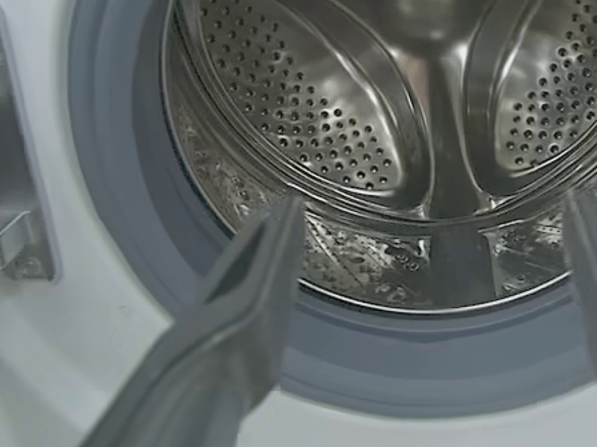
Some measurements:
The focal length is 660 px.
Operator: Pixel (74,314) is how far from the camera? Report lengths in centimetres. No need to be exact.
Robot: 40
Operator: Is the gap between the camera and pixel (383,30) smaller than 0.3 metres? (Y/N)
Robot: N
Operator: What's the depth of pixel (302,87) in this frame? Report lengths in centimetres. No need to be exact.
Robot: 72
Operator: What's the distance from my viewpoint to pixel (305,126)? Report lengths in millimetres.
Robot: 743
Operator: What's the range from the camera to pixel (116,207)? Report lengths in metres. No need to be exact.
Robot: 0.36
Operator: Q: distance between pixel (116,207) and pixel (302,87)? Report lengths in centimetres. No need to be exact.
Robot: 40
